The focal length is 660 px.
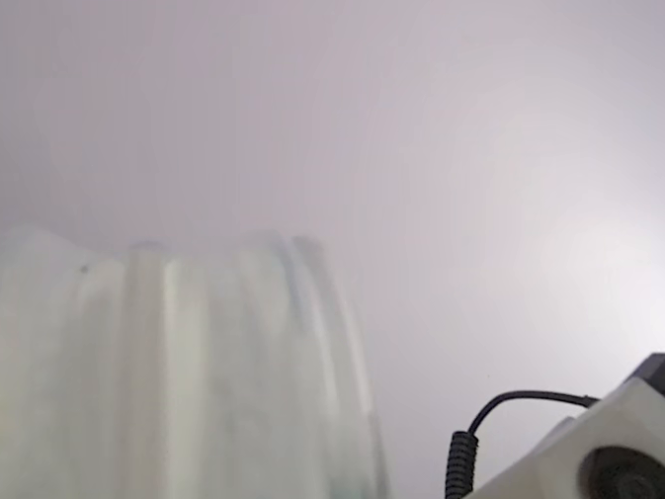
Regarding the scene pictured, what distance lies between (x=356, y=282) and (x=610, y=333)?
26.4cm

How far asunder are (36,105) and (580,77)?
531 millimetres

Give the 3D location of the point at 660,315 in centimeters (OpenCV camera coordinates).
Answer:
(31.7, 6.1, 79.3)

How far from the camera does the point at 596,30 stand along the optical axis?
2.307 feet

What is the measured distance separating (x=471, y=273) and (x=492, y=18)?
23.7cm

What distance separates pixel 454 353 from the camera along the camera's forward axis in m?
0.770

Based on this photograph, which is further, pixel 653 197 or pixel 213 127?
pixel 653 197

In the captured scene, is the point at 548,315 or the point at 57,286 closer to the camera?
the point at 57,286

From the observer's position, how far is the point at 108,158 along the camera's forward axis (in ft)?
2.134

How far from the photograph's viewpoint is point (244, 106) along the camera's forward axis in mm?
663

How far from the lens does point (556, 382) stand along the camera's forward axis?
2.611 feet

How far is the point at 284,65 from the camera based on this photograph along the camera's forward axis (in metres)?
0.660

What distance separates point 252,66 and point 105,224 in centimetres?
21.5

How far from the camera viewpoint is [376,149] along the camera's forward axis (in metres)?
0.697

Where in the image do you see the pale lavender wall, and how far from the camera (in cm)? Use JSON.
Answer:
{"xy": [511, 208], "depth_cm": 73.7}

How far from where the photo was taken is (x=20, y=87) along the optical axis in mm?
616

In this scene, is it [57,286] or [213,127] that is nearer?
[57,286]

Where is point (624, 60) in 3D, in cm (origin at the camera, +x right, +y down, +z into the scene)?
(26.2, -16.9, 71.5)
